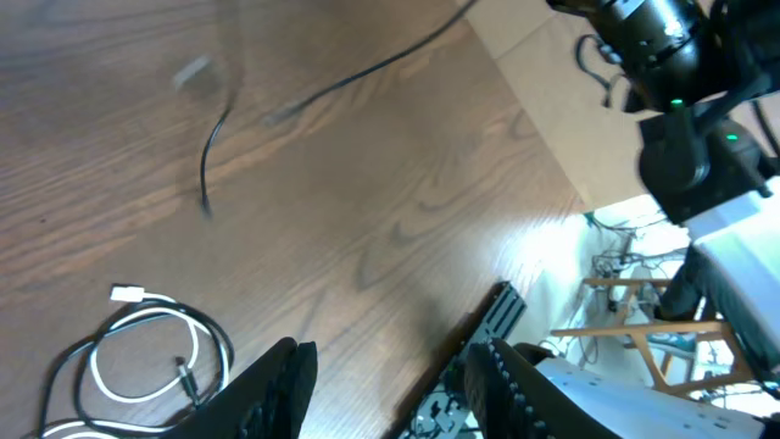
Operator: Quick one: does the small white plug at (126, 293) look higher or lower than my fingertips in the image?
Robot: The small white plug at (126, 293) is higher in the image.
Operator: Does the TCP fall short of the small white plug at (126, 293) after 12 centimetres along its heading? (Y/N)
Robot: Y
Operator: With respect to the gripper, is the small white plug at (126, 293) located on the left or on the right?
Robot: I'd say left.
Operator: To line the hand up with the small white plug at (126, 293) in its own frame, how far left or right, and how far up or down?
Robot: The gripper should go 27.3 centimetres to the left and 17.3 centimetres down.
